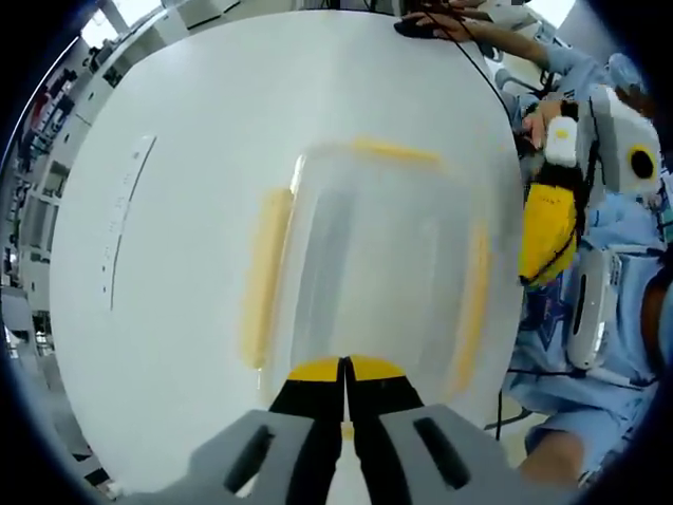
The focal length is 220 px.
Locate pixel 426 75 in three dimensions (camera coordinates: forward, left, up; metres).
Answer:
(0.240, -0.136, 0.272)

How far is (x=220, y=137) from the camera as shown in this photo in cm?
23.4

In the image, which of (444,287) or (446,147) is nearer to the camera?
(444,287)

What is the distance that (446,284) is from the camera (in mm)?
200

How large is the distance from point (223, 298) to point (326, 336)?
112mm

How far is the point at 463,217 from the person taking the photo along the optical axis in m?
0.21

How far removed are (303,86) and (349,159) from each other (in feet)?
0.47

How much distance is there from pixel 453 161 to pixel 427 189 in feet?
0.19

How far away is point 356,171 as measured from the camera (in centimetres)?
21.9

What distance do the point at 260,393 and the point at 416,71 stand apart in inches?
18.74

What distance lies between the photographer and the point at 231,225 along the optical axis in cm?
21.6

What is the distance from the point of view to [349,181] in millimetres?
217

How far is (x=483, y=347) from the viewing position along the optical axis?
188 millimetres

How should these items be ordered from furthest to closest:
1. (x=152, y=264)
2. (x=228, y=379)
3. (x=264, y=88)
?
(x=264, y=88)
(x=152, y=264)
(x=228, y=379)

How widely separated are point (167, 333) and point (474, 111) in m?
0.51

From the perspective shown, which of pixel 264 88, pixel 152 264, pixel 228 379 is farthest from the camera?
pixel 264 88

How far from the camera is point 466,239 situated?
205 millimetres

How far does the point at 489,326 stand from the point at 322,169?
249mm

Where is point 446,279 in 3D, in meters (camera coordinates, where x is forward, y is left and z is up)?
(0.201, -0.109, -0.027)

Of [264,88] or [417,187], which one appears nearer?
[417,187]

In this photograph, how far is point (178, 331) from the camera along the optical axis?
7.94 inches

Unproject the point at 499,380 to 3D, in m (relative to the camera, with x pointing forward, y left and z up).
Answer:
(0.180, -0.194, -0.155)

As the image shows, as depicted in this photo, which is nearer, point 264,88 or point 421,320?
point 421,320
